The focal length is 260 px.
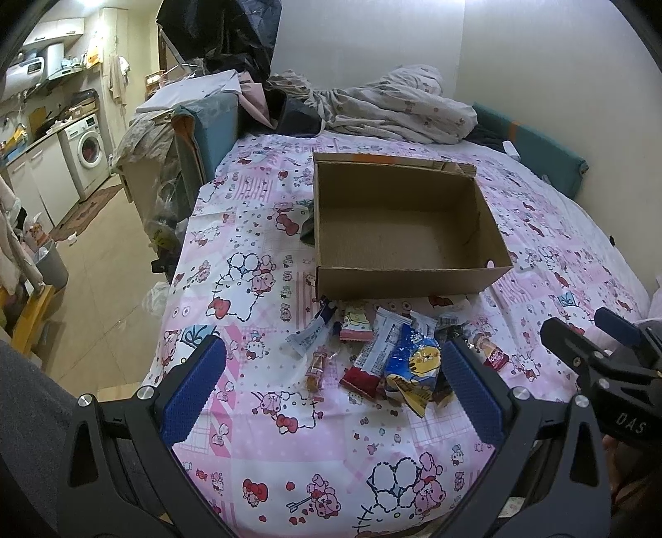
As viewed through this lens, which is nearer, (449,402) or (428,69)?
(449,402)

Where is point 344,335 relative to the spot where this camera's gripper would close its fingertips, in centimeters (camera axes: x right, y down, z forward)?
(1.3, 4.4, 15.0)

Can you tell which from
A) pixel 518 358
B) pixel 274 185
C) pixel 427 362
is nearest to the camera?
pixel 427 362

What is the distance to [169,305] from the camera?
1.159ft

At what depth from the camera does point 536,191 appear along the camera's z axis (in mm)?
751

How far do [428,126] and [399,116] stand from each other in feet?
0.49

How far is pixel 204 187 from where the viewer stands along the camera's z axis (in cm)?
54.0

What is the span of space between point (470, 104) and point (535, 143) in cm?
76.1

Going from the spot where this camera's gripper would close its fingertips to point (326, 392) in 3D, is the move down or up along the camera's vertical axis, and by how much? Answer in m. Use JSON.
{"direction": "down", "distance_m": 0.107}

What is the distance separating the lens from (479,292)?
15.27 inches

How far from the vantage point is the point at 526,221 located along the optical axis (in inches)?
22.23

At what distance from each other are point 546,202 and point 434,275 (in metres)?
0.82

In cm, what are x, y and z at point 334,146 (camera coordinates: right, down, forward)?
(0.5, -43.9, 87.3)

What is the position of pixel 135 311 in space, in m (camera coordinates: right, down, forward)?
(-0.850, 0.200, 0.848)

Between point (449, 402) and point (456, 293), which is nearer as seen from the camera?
point (449, 402)

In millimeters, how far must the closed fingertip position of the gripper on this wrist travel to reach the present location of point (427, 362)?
154

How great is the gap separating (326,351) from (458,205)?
0.36m

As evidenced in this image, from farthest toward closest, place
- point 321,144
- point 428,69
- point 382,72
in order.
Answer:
point 382,72
point 428,69
point 321,144

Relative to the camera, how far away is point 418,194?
0.42 meters

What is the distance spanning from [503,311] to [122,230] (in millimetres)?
1873

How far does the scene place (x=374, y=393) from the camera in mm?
255

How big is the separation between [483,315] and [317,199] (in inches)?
12.23

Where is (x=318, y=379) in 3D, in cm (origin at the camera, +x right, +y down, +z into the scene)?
(-1.5, 12.5, 25.9)

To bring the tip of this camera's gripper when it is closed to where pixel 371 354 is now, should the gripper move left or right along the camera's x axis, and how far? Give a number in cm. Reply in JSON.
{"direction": "right", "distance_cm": 4.4}

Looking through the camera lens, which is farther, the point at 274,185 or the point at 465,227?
the point at 274,185

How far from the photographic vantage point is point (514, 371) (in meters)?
0.27

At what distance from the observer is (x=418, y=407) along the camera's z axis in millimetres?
217
